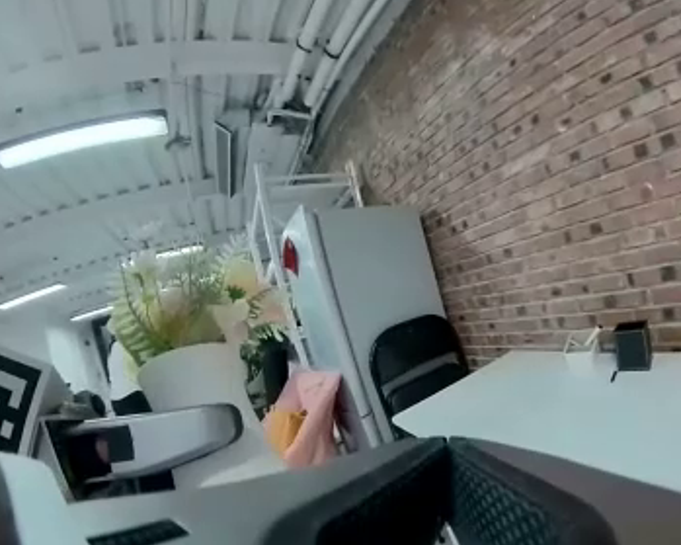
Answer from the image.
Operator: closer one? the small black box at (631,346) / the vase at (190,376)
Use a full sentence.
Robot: Between the small black box at (631,346) and the vase at (190,376), the one closer to the camera is the vase.
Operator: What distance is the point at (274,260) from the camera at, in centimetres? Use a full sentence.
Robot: The point at (274,260) is at a depth of 164.3 cm.
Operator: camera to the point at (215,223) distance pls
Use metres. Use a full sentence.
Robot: The distance from the camera to the point at (215,223) is 4.581 m.
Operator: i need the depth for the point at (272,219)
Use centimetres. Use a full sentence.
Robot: Relative to the camera, the point at (272,219) sits at a depth of 171.3 cm.
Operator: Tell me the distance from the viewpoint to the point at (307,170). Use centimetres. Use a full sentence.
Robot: Measured from the camera, the point at (307,170) is 298.2 cm away.
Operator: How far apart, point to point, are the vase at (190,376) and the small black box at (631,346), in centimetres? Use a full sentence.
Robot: The vase at (190,376) and the small black box at (631,346) sit about 85.6 cm from each other.
